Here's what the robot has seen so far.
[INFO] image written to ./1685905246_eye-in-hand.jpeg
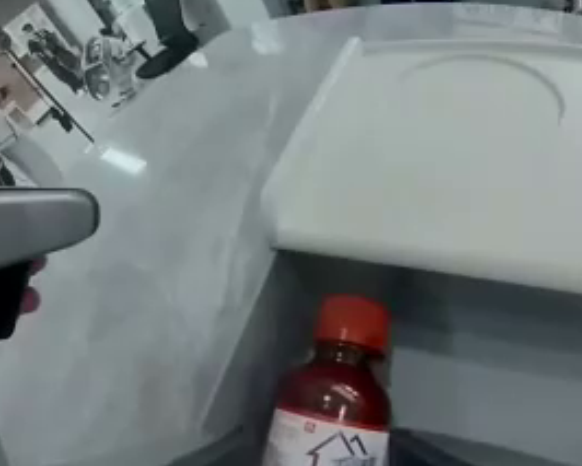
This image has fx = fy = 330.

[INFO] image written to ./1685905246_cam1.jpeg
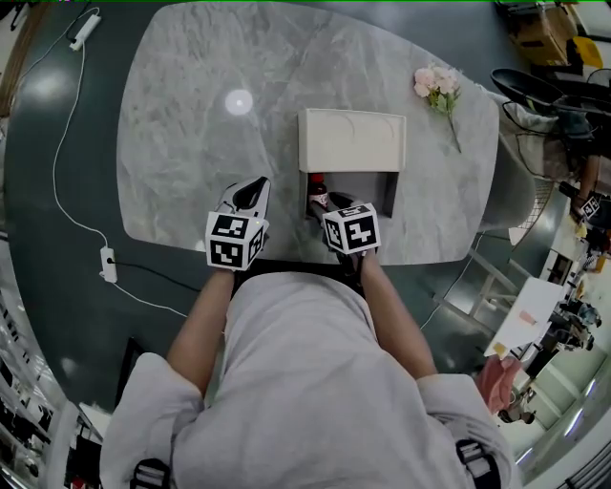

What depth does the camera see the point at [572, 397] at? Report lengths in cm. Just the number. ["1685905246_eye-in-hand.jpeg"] 10.1
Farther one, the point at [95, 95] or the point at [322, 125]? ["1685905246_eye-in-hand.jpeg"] point at [95, 95]
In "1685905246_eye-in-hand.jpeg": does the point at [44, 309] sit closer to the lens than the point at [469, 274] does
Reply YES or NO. NO
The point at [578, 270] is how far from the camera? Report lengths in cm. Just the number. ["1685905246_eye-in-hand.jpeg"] 7.5
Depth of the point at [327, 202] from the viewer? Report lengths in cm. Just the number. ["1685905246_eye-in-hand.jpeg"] 11.9
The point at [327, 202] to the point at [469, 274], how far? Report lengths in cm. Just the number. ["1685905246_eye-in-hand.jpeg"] 5.5
